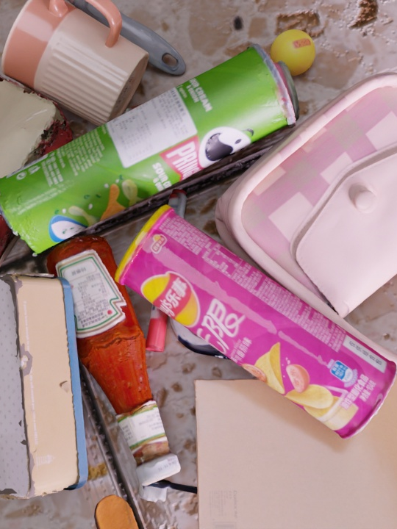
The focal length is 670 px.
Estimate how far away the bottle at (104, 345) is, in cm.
55.2
